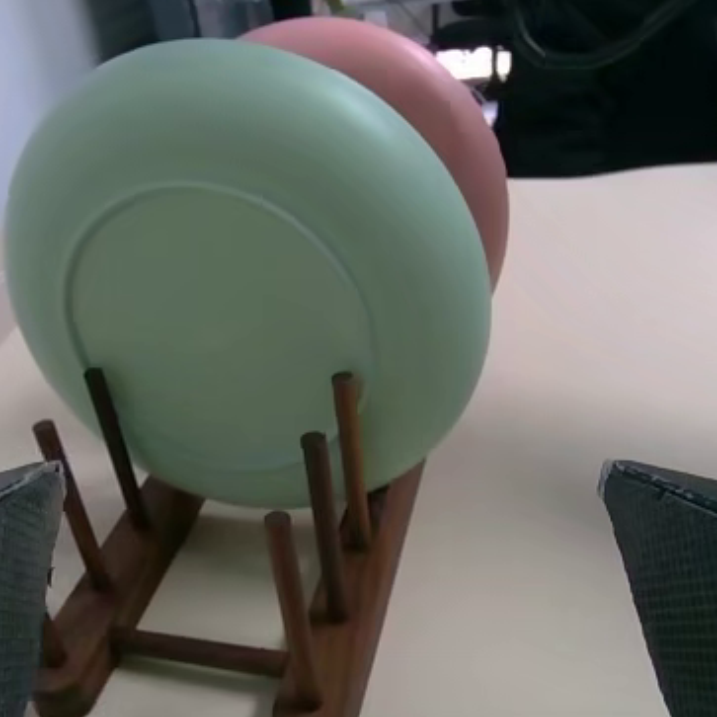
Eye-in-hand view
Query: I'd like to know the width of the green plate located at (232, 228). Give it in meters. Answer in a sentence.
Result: The span of the green plate located at (232, 228) from edge to edge is 0.172 meters.
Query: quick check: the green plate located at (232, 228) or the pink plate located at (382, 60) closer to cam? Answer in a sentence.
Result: Between the green plate located at (232, 228) and the pink plate located at (382, 60), the lens is nearest to the green plate.
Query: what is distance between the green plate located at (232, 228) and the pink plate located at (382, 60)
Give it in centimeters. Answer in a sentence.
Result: Going straight from the green plate located at (232, 228) to the pink plate located at (382, 60) covers 13.5 centimeters.
